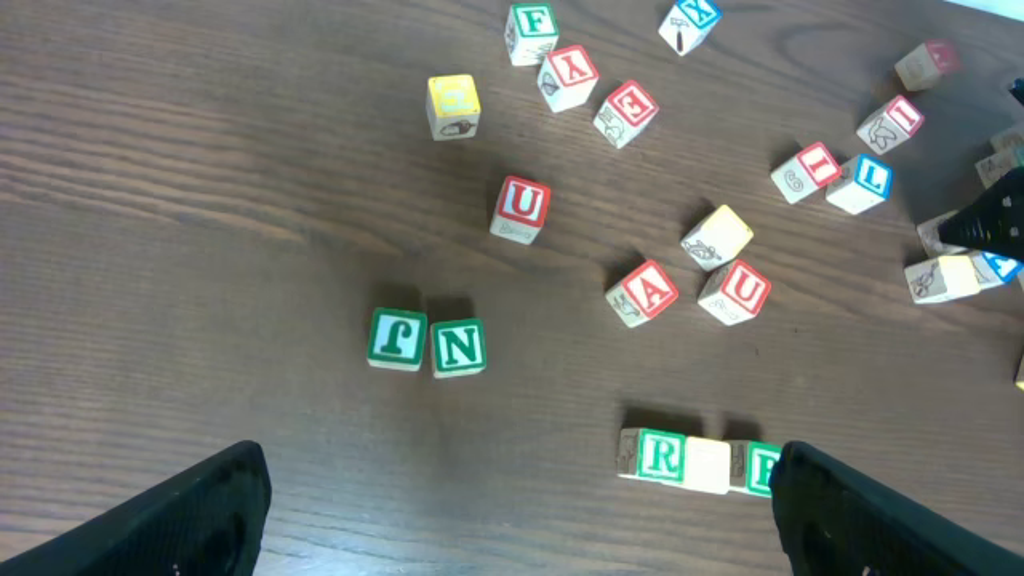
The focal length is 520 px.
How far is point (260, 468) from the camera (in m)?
0.097
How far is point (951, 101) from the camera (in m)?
0.485
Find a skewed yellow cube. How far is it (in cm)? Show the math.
Position in the image: (453, 101)
Edges: (450, 75), (456, 137)
Apparent size = sqrt((456 - 450)**2 + (137 - 75)**2) = 62 px
True size ~ 4.0 cm
Depth = focal length * true size / apparent size = 520 * 4.0 / 62 = 33.5 cm
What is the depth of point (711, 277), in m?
0.378
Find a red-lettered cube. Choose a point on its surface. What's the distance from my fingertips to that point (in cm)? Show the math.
Where the fingertips would meet: pixel (510, 472), depth ~ 9.5 cm
Red-lettered cube: pixel (645, 293), depth ~ 33.2 cm
Ahead = object depth - fingertip depth = 33.2 - 9.5 = 23.7 cm
Right of the fingertips ~ 8.4 cm
Down from the fingertips ~ -3.1 cm
Straight-line distance = sqrt(ahead**2 + right**2 + down**2) = sqrt(23.7**2 + 8.4**2 + (-3.1)**2) = 25.3 cm
